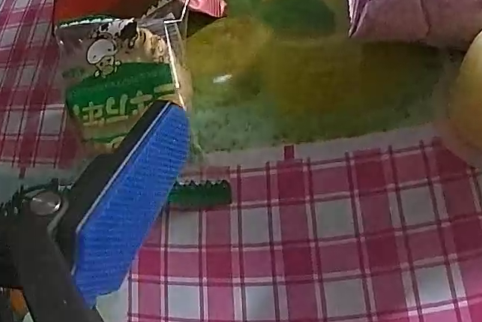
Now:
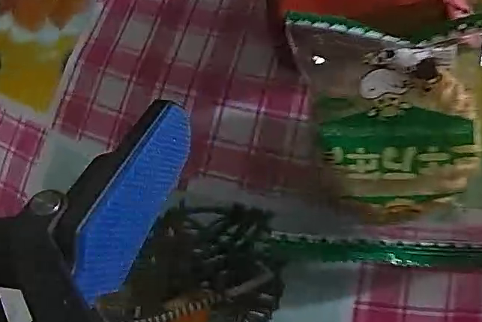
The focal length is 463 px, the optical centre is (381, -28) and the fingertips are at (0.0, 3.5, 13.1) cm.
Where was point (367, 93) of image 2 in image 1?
[92, 60]
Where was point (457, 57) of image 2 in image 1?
[185, 25]
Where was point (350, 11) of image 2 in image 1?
[99, 9]
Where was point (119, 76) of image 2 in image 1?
out of view
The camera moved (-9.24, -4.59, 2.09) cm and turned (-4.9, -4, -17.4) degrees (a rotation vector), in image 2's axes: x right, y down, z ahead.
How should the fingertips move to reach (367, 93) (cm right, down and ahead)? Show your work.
Match in image 1: (92, 60)
Lens distortion: too large to triangulate
Depth by eye ≈ 12.7 cm
Right of the camera = (x - centre x) × depth / focal length = (367 - 381) × 12.7 / 463 = -0.4 cm
Down from the camera = (y - centre y) × depth / focal length = (93 - (-28)) × 12.7 / 463 = 3.3 cm
From the fingertips = (right, down, depth) - fingertips = (-0.4, 3.3, 12.7) - (0.0, 3.5, 13.1) = (-0.4, -0.2, -0.4) cm
Between the fingers? yes
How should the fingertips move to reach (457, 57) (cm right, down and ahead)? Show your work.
Match in image 1: (185, 25)
Lens distortion: too large to triangulate
Depth by eye ≈ 13.7 cm
Right of the camera = (x - centre x) × depth / focal length = (457 - 381) × 13.7 / 463 = 2.2 cm
Down from the camera = (y - centre y) × depth / focal length = (57 - (-28)) × 13.7 / 463 = 2.5 cm
From the fingertips = (right, down, depth) - fingertips = (2.2, 2.5, 13.7) - (0.0, 3.5, 13.1) = (2.2, -1.0, 0.6) cm
Between the fingers? maybe
